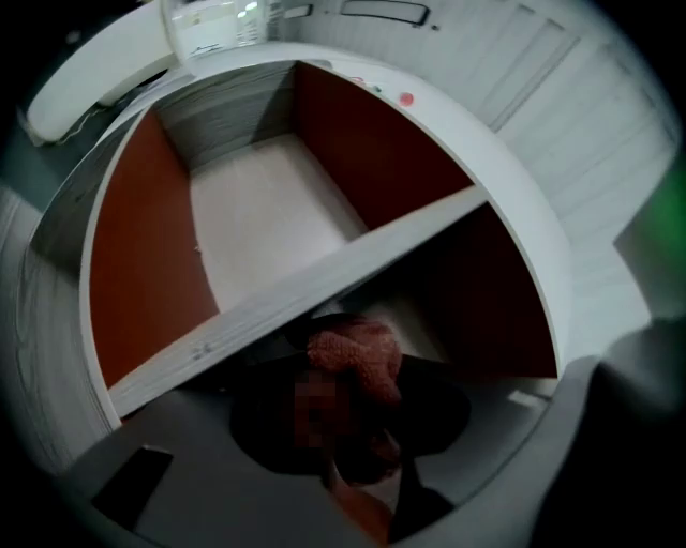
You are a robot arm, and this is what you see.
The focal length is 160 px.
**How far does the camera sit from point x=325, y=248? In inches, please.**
7.5

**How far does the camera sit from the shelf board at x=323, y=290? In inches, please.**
1.7

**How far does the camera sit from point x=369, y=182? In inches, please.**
6.4

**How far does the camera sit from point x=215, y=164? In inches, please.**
7.5

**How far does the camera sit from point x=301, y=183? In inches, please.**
8.3

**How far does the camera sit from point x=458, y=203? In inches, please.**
2.5

